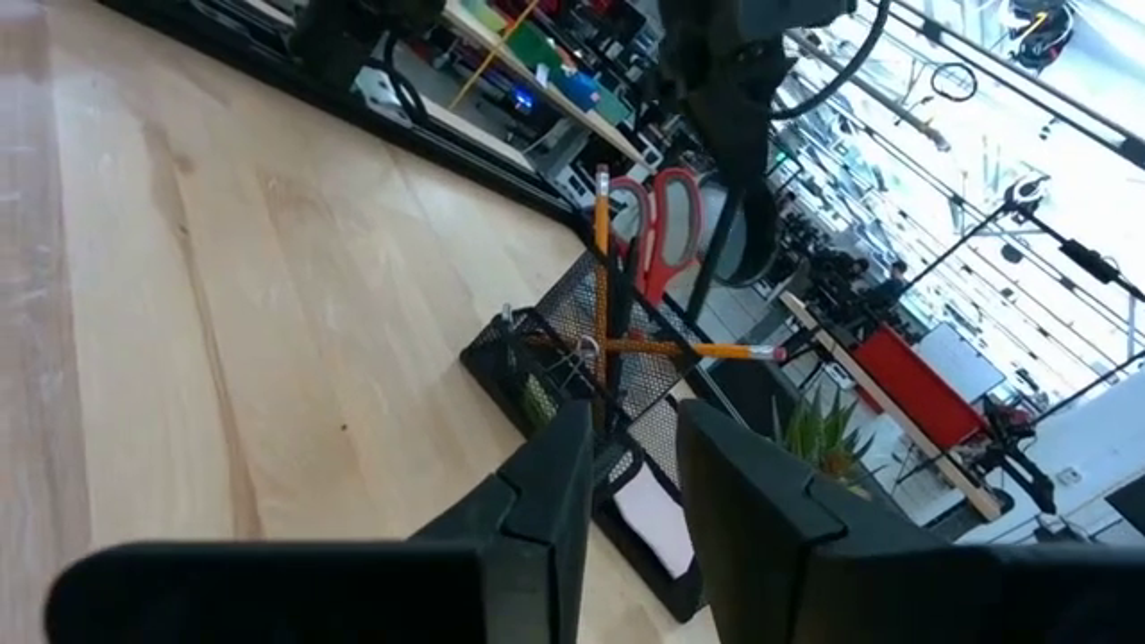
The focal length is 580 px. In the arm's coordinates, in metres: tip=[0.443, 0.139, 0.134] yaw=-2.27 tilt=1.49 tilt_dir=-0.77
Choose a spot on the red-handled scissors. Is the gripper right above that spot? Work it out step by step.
Red-handled scissors: at (670, 208)
Going straight down, the gripper lands: below the image
Gap right in the image ≈ 0.069 m
Gap up in the image ≈ 0.306 m
Image right, in the arm's axes = (cos(yaw), sin(yaw)) = (cos(-2.27), sin(-2.27)) = (-0.644, -0.765)
Image up, in the arm's axes = (-sin(yaw), cos(yaw)) = (0.765, -0.644)
Move = gap right * image right + gap up * image up = 0.069 * (-0.644, -0.765) + 0.306 * (0.765, -0.644) = (0.190, -0.250) m
New position = tip + move = (0.443, 0.139) + (0.190, -0.250) = (0.633, -0.111) m
Length of the move = sqrt(0.190^2 + (-0.250)^2) = 0.314 m
Lined up (within 0.02 m)? 0.314 >= 0.02, so no
